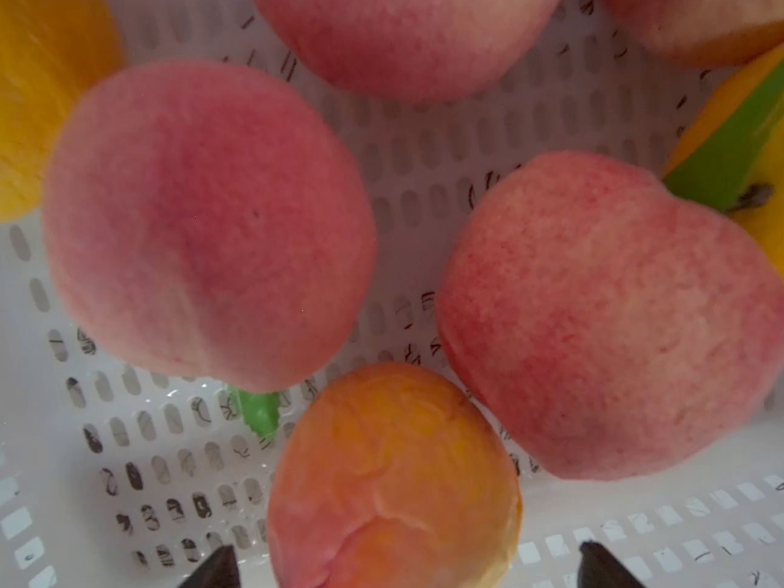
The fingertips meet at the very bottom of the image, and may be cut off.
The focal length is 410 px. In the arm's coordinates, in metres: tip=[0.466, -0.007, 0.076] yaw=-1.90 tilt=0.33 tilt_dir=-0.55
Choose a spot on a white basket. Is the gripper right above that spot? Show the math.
White basket: at (42, 479)
Where the gripper would land: (411, 571)
Gap right in the picture ≈ -0.116 m
Gap up in the picture ≈ 0.002 m
Picture right, in the arm's axes = (cos(yaw), sin(yaw)) = (cos(-1.90), sin(-1.90)) = (-0.323, -0.946)
Picture up, in the arm's axes = (-sin(yaw), cos(yaw)) = (0.946, -0.323)
Move = gap right · picture right + gap up · picture up = -0.116 · (-0.323, -0.946) + 0.002 · (0.946, -0.323) = (0.039, 0.109) m
New position = tip + move = (0.466, -0.007) + (0.039, 0.109) = (0.505, 0.102) m
Distance to move = √(0.039² + 0.109²) = 0.116 m
Lined up (within 0.02 m)? 0.116 ≥ 0.02, so no
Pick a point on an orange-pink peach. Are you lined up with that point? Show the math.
Orange-pink peach: at (408, 39)
Where the gripper would land: (411, 571)
Gap right in the picture ≈ -0.001 m
Gap up in the picture ≈ 0.104 m
Picture right, in the arm's axes = (cos(yaw), sin(yaw)) = (cos(-1.90), sin(-1.90)) = (-0.323, -0.946)
Picture up, in the arm's axes = (-sin(yaw), cos(yaw)) = (0.946, -0.323)
Move = gap right · picture right + gap up · picture up = -0.001 · (-0.323, -0.946) + 0.104 · (0.946, -0.323) = (0.099, -0.033) m
New position = tip + move = (0.466, -0.007) + (0.099, -0.033) = (0.565, -0.040) m
Distance to move = √(0.099² + (-0.033)²) = 0.104 m
Lined up (within 0.02 m)? 0.104 ≥ 0.02, so no
